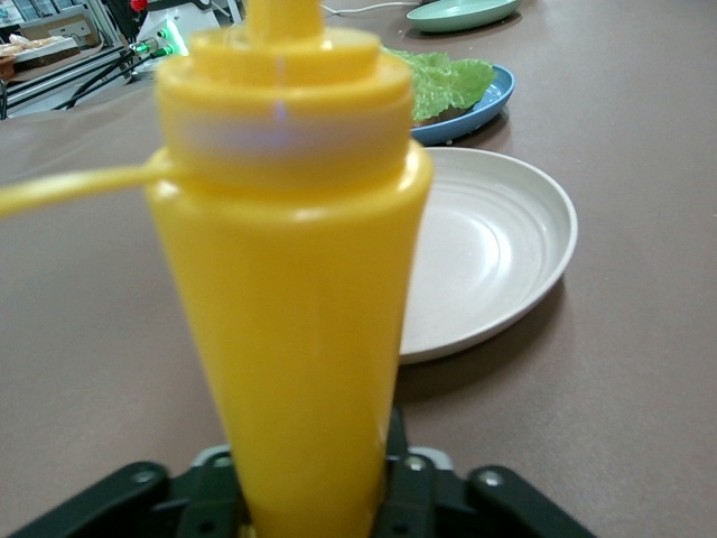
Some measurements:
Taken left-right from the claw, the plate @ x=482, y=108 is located 0.112 metres to the right.
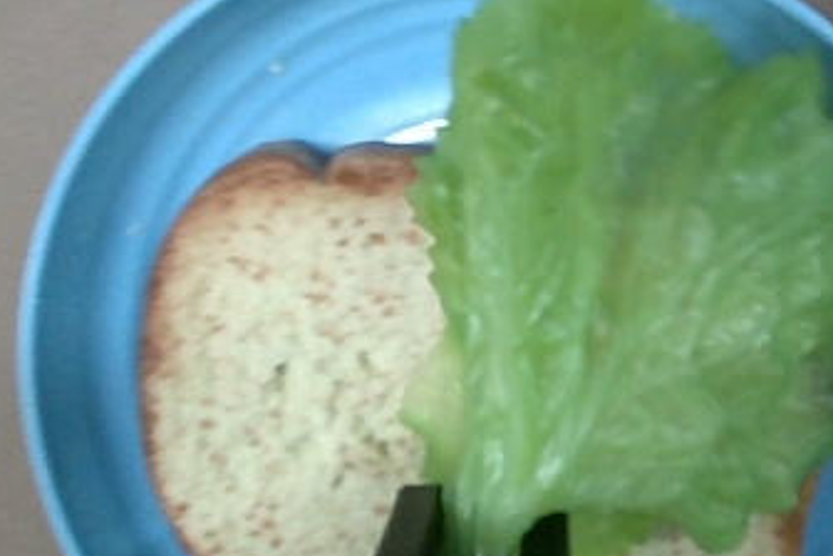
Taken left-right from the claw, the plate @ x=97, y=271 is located 0.085 metres to the left.
